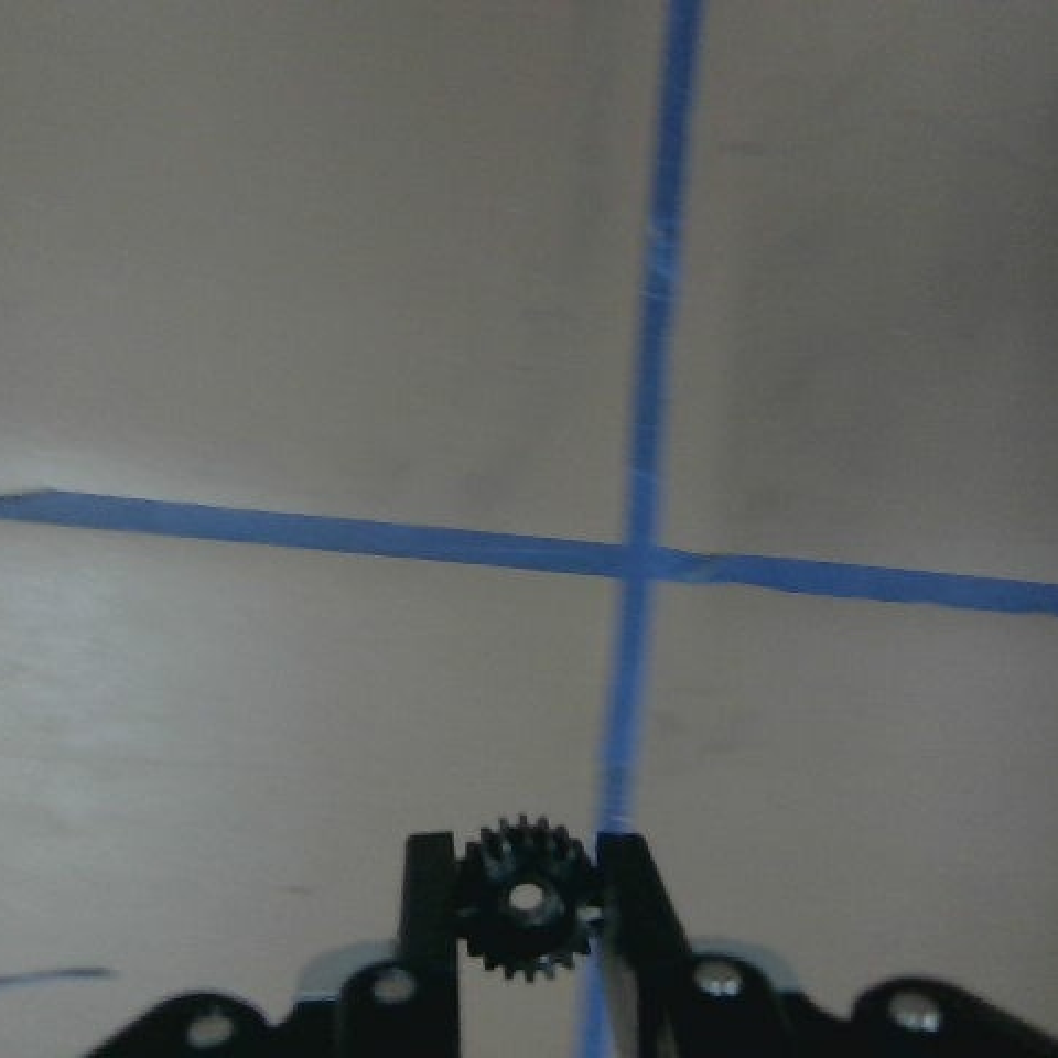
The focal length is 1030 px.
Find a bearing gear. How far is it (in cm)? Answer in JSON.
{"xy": [525, 902], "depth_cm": 15.7}
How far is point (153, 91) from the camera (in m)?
0.286
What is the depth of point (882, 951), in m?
0.321
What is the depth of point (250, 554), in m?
0.302
